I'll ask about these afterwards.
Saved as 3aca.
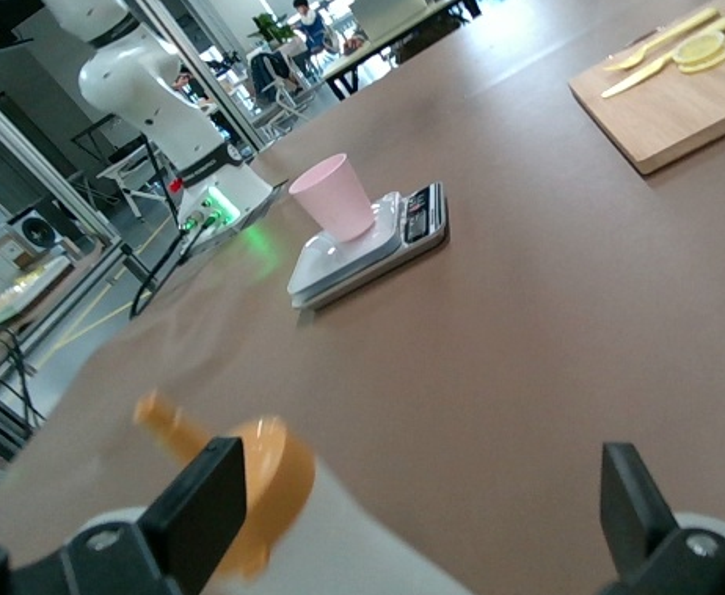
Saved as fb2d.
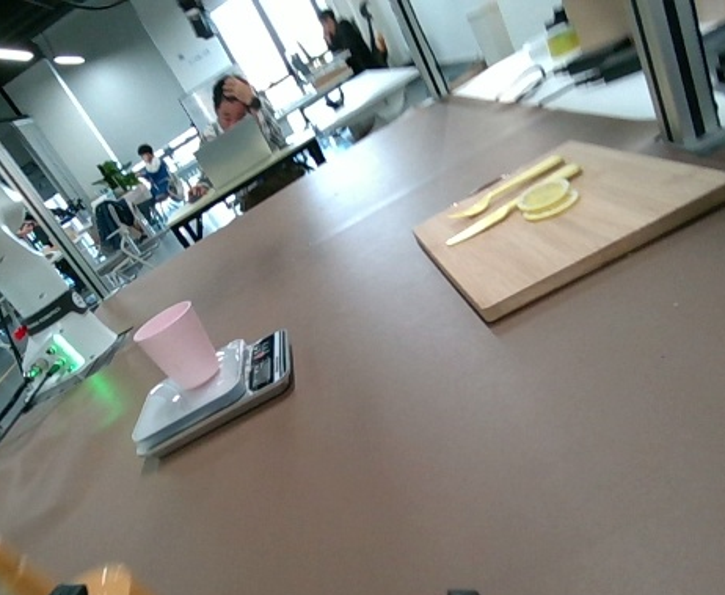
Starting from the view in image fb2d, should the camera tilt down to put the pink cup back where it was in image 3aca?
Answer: yes
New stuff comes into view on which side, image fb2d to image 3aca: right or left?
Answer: left
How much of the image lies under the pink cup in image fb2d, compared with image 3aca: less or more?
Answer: less
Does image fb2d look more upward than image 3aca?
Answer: yes
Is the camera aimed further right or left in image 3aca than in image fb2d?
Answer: left
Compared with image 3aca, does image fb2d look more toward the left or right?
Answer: right
